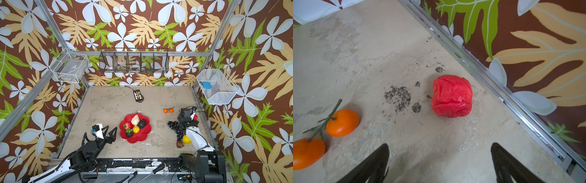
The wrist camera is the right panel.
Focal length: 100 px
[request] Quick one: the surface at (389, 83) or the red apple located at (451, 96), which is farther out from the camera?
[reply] surface at (389, 83)
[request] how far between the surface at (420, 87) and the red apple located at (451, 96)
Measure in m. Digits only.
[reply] 0.094
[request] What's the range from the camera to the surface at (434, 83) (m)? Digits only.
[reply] 0.166
